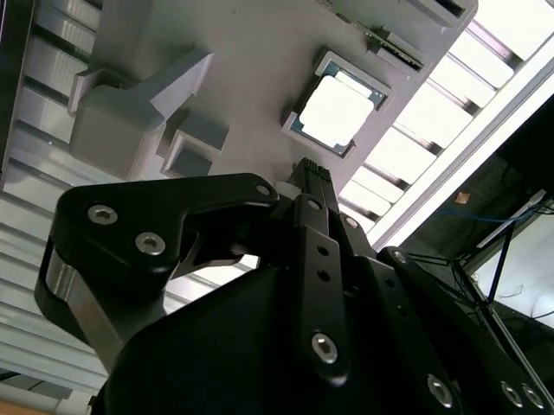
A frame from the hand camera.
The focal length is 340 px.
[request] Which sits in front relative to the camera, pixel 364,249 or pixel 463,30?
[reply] Pixel 364,249
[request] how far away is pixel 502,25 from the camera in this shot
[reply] 0.233 m
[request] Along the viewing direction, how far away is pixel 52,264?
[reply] 0.080 m
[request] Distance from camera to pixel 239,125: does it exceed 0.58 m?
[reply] No
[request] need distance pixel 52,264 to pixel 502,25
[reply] 0.293 m
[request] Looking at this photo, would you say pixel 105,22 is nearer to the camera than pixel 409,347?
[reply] No
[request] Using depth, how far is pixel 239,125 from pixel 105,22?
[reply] 0.114 m
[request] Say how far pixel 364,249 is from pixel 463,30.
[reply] 0.206 m
